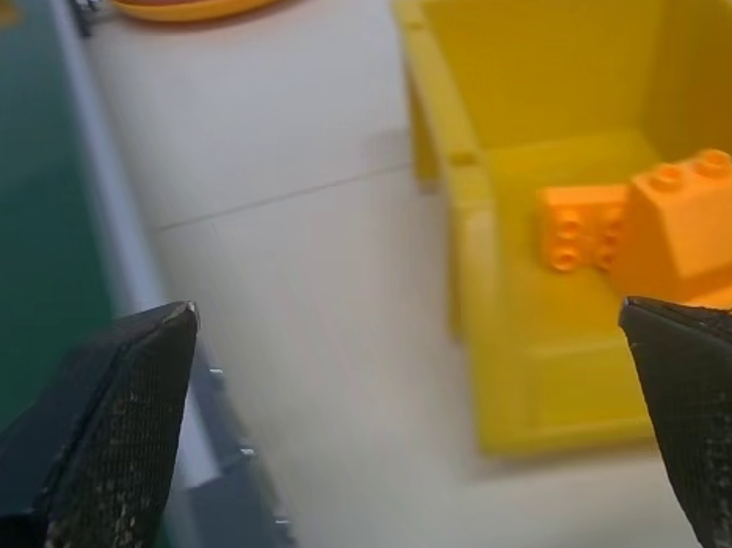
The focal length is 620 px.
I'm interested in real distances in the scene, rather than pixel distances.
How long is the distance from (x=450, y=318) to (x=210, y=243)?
0.408 ft

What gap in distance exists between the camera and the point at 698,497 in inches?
3.24

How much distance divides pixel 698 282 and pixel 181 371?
175mm

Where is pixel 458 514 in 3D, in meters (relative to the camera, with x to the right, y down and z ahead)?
(0.027, 0.071, 0.183)

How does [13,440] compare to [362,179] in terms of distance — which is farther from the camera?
[362,179]

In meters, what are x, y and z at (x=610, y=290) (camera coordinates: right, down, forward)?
(0.094, 0.006, 0.238)

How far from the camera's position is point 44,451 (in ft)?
0.201

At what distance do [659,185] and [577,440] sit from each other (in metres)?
0.094

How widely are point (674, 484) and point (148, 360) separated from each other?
2.99 inches

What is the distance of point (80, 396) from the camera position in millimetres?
68

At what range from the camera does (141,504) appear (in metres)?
0.074

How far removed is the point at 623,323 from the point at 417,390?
0.125 meters

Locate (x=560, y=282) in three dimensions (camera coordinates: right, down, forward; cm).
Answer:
(7.6, 0.3, 24.4)

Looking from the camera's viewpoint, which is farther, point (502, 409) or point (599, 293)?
point (599, 293)

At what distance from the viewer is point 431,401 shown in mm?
214

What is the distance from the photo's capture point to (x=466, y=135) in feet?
0.645

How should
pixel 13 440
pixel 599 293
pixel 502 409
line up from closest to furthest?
pixel 13 440 → pixel 502 409 → pixel 599 293

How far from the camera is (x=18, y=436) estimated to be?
0.064 meters

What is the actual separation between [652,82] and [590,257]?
0.103 metres

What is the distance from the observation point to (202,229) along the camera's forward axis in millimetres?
301

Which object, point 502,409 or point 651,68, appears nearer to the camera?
point 502,409

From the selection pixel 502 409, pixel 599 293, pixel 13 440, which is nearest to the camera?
pixel 13 440

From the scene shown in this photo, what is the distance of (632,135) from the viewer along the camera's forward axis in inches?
11.90
